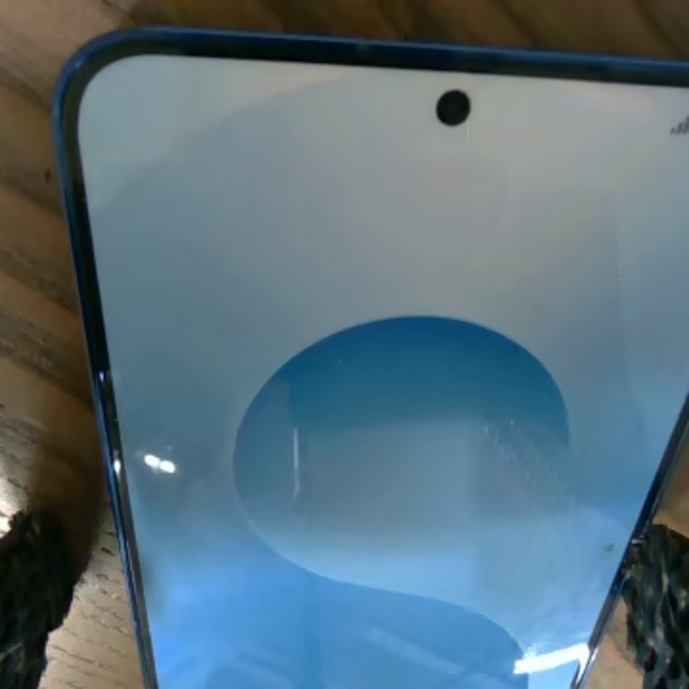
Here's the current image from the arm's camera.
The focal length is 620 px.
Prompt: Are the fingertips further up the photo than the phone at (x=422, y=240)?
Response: no

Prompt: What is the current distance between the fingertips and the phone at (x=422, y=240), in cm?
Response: 5.2

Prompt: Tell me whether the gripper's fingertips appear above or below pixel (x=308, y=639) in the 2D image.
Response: above

